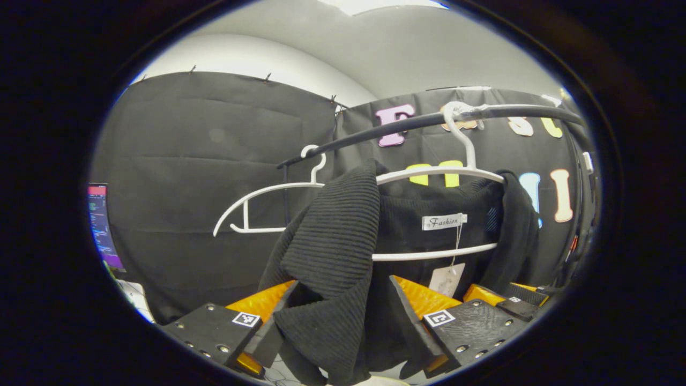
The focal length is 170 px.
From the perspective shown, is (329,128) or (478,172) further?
(329,128)

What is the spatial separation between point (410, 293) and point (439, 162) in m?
0.924

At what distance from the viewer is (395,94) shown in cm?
228.7

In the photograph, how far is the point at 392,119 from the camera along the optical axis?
3.328 ft

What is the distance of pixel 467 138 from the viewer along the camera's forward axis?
0.476ft

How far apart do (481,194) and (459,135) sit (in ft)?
0.281

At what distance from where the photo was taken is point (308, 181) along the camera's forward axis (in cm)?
107.4

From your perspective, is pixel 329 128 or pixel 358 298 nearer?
pixel 358 298

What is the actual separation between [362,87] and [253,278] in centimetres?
286.3

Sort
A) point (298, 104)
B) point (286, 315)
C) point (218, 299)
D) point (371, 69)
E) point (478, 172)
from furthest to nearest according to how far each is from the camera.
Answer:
point (371, 69) > point (298, 104) > point (218, 299) > point (478, 172) > point (286, 315)

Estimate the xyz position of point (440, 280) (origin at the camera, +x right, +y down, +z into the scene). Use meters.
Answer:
(0.120, 0.118, 0.162)

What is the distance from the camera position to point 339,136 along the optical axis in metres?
1.258

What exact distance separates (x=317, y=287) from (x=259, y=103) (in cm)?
122.6

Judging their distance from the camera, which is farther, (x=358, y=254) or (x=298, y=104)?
(x=298, y=104)

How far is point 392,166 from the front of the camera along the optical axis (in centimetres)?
99.8

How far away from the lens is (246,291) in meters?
0.735

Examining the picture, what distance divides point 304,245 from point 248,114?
110.9cm

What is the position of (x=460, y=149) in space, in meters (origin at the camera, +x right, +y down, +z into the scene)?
(0.639, -0.283, 0.745)

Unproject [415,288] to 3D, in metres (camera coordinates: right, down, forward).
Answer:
(0.052, 0.076, 0.098)

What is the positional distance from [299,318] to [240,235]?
0.884 m

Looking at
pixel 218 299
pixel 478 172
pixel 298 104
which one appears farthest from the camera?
pixel 298 104

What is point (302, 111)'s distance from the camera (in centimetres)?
110.5

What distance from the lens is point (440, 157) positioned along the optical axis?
32.41 inches
